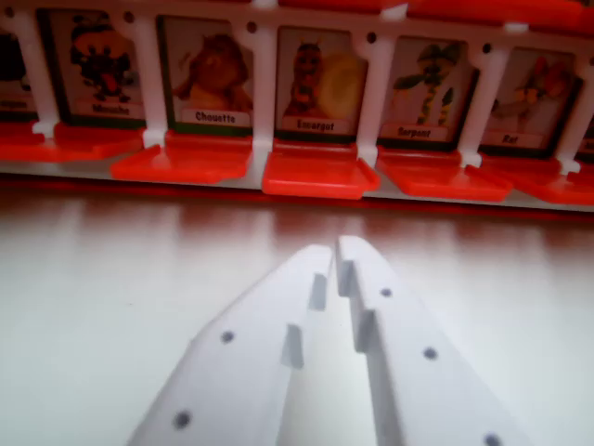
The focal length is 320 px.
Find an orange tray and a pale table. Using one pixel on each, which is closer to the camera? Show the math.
Orange tray: pixel (313, 175), depth ≈ 7.6 cm
Pale table: pixel (102, 308), depth ≈ 10.0 cm
Compare the depths: 7.6 < 10.0
Closer: orange tray
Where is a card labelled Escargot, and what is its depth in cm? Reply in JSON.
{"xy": [320, 88], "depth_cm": 9.5}
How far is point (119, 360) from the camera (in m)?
0.095
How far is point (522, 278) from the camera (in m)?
0.110
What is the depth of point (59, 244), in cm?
10.5
